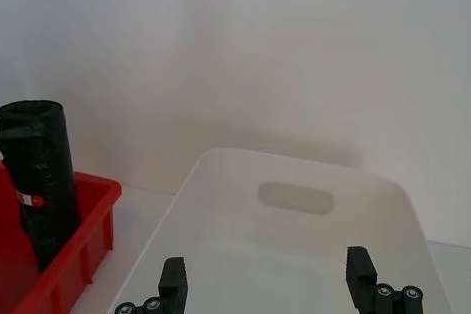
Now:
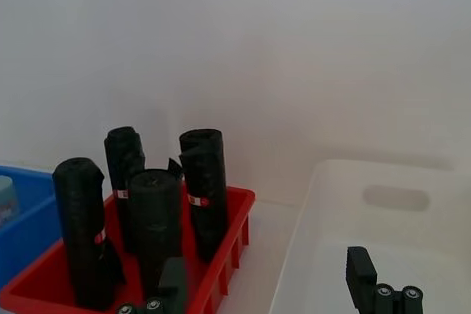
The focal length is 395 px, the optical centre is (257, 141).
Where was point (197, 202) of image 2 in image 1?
[27, 201]
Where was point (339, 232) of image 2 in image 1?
[227, 237]
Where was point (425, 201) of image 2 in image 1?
[329, 202]
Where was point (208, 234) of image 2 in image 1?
[46, 242]
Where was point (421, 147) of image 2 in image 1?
[331, 136]
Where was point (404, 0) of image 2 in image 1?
out of view
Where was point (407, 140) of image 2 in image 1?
[315, 127]
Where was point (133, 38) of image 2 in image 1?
out of view
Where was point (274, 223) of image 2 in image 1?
[153, 220]
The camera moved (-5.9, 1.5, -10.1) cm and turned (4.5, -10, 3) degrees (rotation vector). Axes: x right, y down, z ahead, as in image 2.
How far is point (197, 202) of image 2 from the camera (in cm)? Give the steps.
Same point in image 1: (27, 201)
Lens distortion: small
Corrected for the turn = (27, 201) rotated by (-4.5, 10, -3) degrees = (113, 237)
Shift in x = 113 - 197 = -84 px
Pixels from centre = 113 - 257 = -144 px
Depth = (focal length * move right - pixels from centre * move ahead) / shift = (395 * (-5.9) - (-144) * (-10.1)) / (-84) = (-2330.5 - 1454.4) / (-84) = -3784.9 / (-84) = 45.1 cm
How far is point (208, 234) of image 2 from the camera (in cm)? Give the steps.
Same point in image 1: (46, 242)
Lens distortion: small
Corrected for the turn = (46, 242) rotated by (-4.5, 10, -3) degrees = (130, 276)
Shift in x = 130 - 208 = -78 px
Pixels from centre = 130 - 257 = -127 px
Depth = (focal length * move right - pixels from centre * move ahead) / shift = (395 * (-5.9) - (-127) * (-10.1)) / (-78) = (-2330.5 - 1282.7) / (-78) = -3613.2 / (-78) = 46.3 cm
